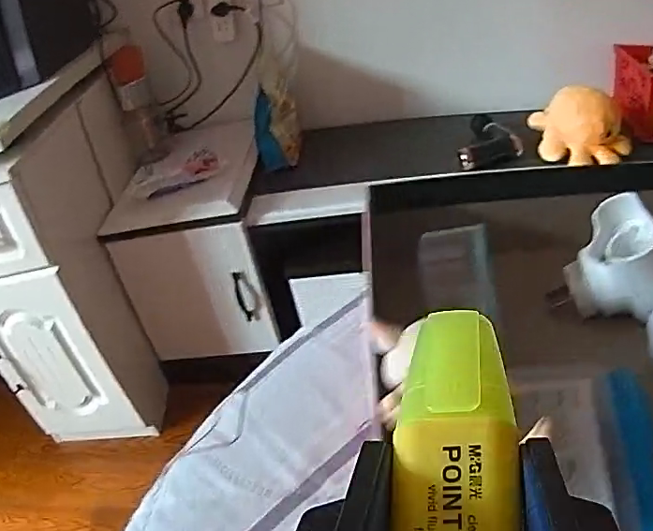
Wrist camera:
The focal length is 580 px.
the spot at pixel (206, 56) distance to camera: 117.8 centimeters
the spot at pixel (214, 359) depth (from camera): 122.3 centimeters
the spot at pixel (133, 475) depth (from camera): 110.6 centimeters
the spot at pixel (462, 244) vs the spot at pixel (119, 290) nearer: The spot at pixel (462, 244)
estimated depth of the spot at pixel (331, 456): 24.0 centimeters
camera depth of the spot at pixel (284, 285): 111.7 centimeters
